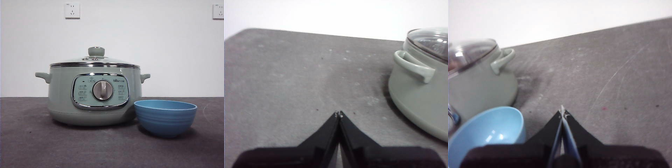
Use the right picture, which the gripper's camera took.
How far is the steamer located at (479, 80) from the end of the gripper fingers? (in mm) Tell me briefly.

216 mm.

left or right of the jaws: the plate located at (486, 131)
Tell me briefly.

My answer: left.

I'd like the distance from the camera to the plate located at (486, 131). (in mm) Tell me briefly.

290 mm, roughly.

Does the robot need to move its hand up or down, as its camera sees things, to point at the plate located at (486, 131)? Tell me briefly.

Down, as the camera sees it.

